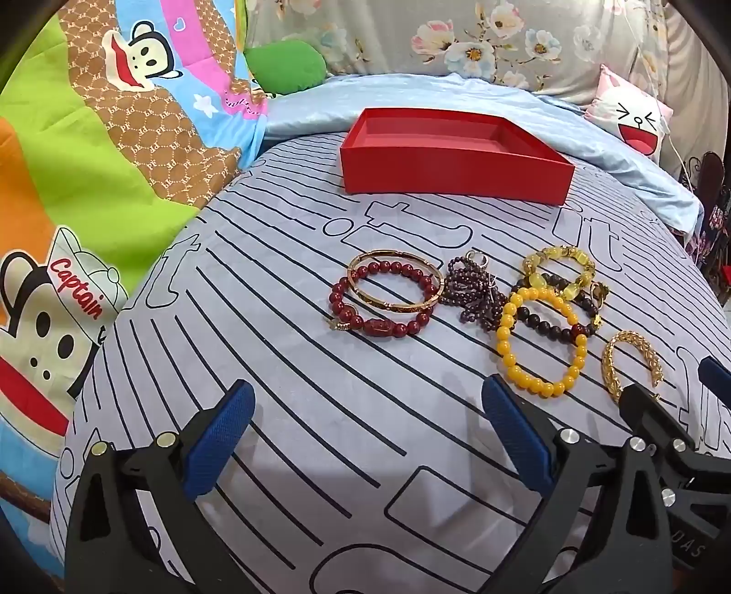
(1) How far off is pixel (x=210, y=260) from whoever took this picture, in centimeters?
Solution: 21.1 centimeters
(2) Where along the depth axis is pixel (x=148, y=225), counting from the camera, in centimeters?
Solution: 24.9 centimeters
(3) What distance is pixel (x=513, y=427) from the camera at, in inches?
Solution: 3.1 inches
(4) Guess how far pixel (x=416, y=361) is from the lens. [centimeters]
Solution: 14.2 centimeters
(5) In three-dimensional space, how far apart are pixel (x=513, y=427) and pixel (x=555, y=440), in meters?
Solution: 0.018 meters
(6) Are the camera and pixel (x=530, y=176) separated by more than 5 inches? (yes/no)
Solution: yes
